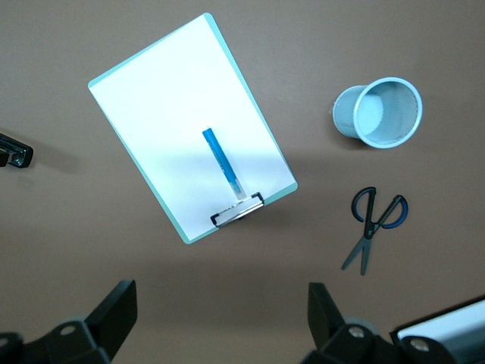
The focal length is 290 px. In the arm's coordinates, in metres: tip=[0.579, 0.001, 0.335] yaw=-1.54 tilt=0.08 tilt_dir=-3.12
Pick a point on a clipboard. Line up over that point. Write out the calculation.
Clipboard: pixel (190, 121)
Where the gripper would land: (236, 181)
Error right in the picture ~ -0.072 m
Error up in the picture ~ 0.098 m
Picture right, in the arm's axes = (cos(yaw), sin(yaw)) = (cos(-1.54), sin(-1.54)) = (0.031, -1.000)
Picture up, in the arm's axes = (-sin(yaw), cos(yaw)) = (1.000, 0.031)
Move = error right * picture right + error up * picture up = -0.072 * (0.031, -1.000) + 0.098 * (1.000, 0.031) = (0.096, 0.075) m
New position = tip + move = (0.579, 0.001) + (0.096, 0.075) = (0.675, 0.076) m
Distance to move = sqrt(0.096**2 + 0.075**2) = 0.122 m
Lined up already (within 0.02 m)? 0.122 >= 0.02, so no
